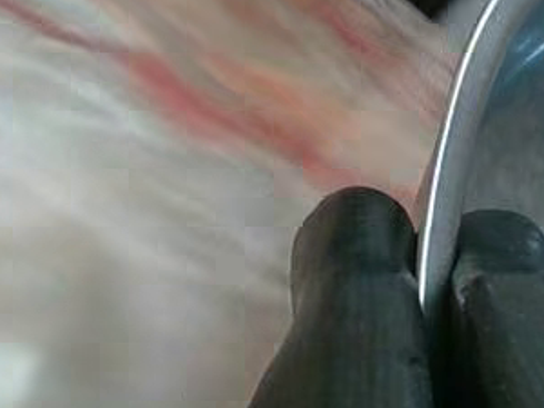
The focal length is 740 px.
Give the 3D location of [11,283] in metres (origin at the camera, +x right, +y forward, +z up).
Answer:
(-0.070, 0.211, -0.022)

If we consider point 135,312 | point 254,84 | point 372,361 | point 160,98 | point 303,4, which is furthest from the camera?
point 303,4

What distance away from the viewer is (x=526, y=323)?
0.218 ft

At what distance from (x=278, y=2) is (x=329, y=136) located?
0.157 m

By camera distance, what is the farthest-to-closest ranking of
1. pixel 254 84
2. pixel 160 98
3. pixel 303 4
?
pixel 303 4, pixel 254 84, pixel 160 98

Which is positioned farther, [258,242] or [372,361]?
[258,242]

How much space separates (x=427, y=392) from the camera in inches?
2.48

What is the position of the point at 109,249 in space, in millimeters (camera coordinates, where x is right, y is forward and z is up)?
(-51, 244, -15)

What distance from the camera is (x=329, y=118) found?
1.437 feet

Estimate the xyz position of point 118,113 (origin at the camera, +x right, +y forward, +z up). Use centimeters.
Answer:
(-6.0, 30.2, 3.6)

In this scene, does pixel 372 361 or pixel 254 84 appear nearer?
pixel 372 361

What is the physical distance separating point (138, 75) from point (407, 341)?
11.22 inches

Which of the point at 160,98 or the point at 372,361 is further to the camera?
the point at 160,98

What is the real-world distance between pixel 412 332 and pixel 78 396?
149 mm

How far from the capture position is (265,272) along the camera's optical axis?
287 mm

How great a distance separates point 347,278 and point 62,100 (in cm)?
23.2

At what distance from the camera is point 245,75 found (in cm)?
40.5

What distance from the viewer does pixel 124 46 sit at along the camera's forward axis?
34.3 cm

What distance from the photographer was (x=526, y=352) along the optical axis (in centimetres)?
6.3

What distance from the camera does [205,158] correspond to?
31.9cm

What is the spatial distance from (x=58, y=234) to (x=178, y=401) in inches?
2.49

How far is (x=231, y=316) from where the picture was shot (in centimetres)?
25.7

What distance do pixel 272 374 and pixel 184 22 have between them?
1.178 ft
